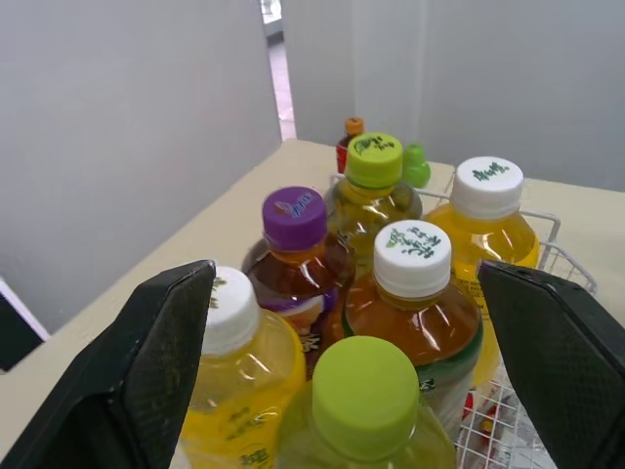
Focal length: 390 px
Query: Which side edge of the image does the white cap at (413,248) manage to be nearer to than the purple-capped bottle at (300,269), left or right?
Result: Right
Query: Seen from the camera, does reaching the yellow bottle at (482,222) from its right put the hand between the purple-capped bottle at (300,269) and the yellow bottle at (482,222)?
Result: No
